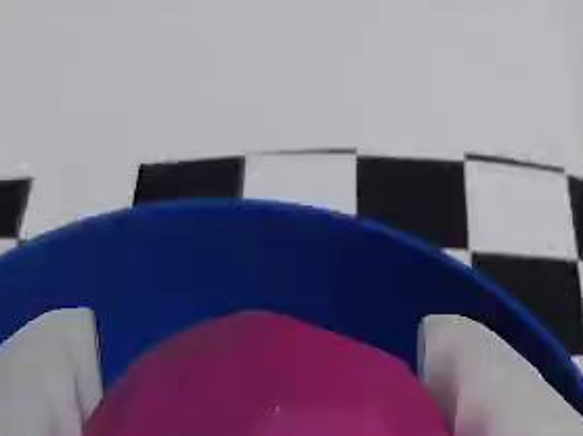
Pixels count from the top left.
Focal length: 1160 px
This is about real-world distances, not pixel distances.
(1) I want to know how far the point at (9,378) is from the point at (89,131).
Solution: They're about 5 inches apart.
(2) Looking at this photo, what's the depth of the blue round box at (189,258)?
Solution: Its depth is about 7 inches.
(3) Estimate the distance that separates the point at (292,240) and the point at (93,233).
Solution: Roughly 1 inch in a straight line.
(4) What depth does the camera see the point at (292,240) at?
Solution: It's about 6 inches away.
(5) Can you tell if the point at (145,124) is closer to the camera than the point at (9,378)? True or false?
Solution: False.
